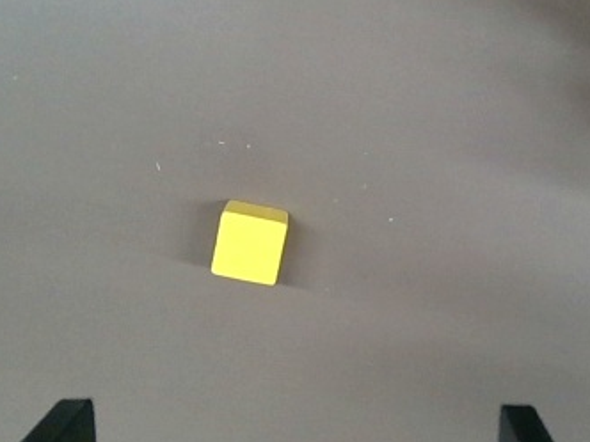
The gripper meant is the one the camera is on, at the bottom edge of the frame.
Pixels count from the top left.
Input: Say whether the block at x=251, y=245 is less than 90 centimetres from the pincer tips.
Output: Yep.
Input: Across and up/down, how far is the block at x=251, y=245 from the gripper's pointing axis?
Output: Left: 5.9 centimetres, down: 3.7 centimetres.
